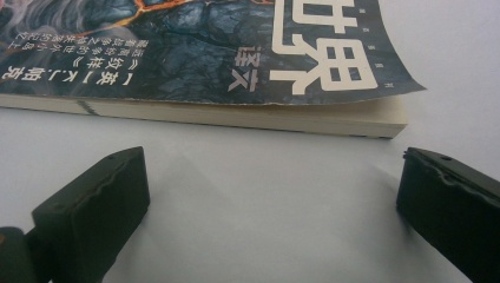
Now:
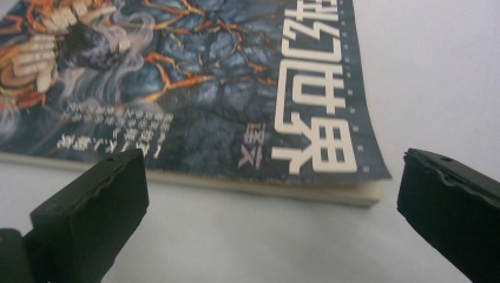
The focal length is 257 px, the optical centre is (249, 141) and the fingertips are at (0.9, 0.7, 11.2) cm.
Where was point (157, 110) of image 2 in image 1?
[128, 36]
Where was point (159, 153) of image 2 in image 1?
[130, 81]
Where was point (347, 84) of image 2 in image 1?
[358, 3]
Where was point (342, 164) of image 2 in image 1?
[358, 82]
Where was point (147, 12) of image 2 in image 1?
out of view
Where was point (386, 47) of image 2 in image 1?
out of view
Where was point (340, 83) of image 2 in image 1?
[349, 1]
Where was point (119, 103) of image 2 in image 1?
[82, 29]
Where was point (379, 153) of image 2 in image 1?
[403, 69]
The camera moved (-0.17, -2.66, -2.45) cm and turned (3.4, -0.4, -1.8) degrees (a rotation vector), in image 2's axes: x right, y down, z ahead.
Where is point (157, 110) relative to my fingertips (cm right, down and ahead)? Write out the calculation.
In image 1: (128, 36)
Lens distortion: small
Corrected for the turn = (128, 36) rotated by (-3.4, 0.4, 1.8) degrees = (136, 50)
Disparity in y = 50 - 110 = -60 px
Pixels from centre = 50 - 141 = -91 px
Depth = (focal length * move down - pixels from centre * move ahead) / disparity = (257 * (-2.66) - (-91) * (-2.45)) / (-60) = (-683.62 - 222.95) / (-60) = -906.57 / (-60) = 15.1 cm
Right of the camera = (x - centre x) * depth / focal length = (157 - 249) * 15.1 / 257 = -5.4 cm
Down from the camera = (y - centre y) * depth / focal length = (110 - 141) * 15.1 / 257 = -1.8 cm
Offset = (right, down, depth) - fingertips = (-5.4, -1.8, 15.1) - (0.9, 0.7, 11.2) = (-6.3, -2.5, 3.9) cm
Between the fingers? no
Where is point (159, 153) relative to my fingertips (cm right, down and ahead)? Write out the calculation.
In image 1: (130, 81)
Lens distortion: small
Corrected for the turn = (130, 81) rotated by (-3.4, 0.4, 1.8) degrees = (135, 93)
Disparity in y = 93 - 153 = -60 px
Pixels from centre = 93 - 141 = -48 px
Depth = (focal length * move down - pixels from centre * move ahead) / disparity = (257 * (-2.66) - (-48) * (-2.45)) / (-60) = (-683.62 - 117.6) / (-60) = -801.22 / (-60) = 13.4 cm
Right of the camera = (x - centre x) * depth / focal length = (159 - 249) * 13.4 / 257 = -4.7 cm
Down from the camera = (y - centre y) * depth / focal length = (153 - 141) * 13.4 / 257 = 0.6 cm
Offset = (right, down, depth) - fingertips = (-4.7, 0.6, 13.4) - (0.9, 0.7, 11.2) = (-5.6, -0.1, 2.2) cm
Between the fingers? no
